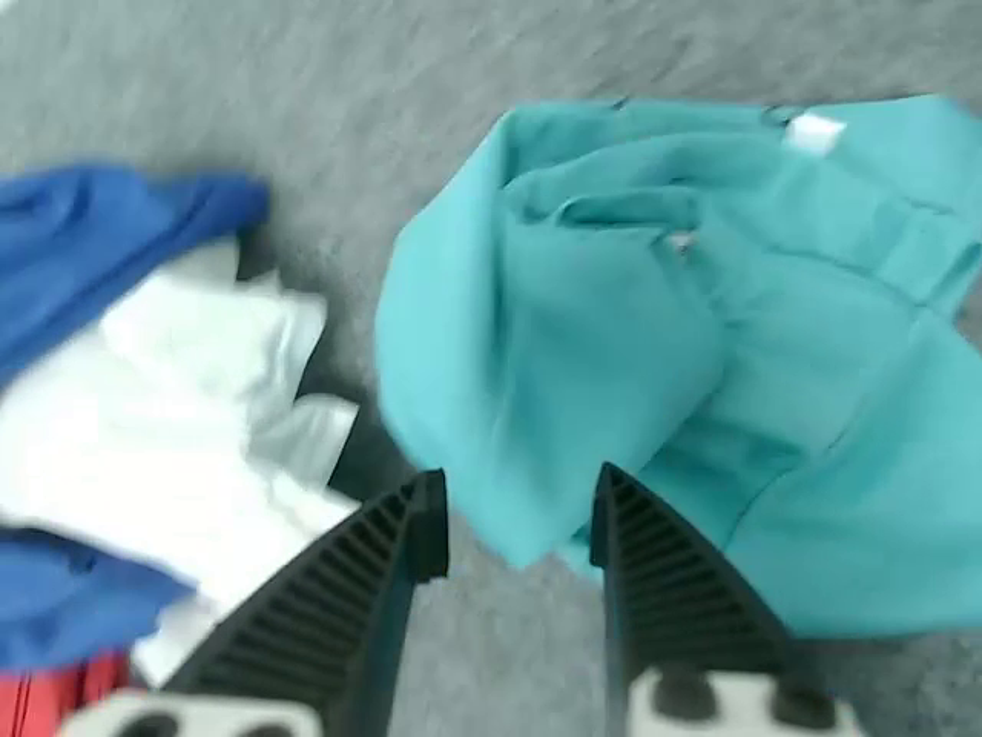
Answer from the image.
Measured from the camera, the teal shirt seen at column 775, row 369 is 22 centimeters away.
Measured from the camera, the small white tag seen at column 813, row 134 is 22 centimeters away.
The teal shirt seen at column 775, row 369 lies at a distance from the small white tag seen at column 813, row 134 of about 8 centimeters.
